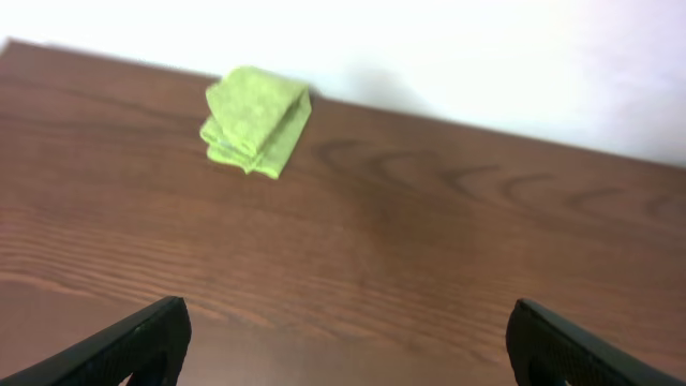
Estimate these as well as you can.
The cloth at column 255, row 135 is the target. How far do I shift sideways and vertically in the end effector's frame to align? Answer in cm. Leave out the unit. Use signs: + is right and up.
(-11.9, -6.2)

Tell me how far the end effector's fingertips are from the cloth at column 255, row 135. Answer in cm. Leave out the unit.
39.9

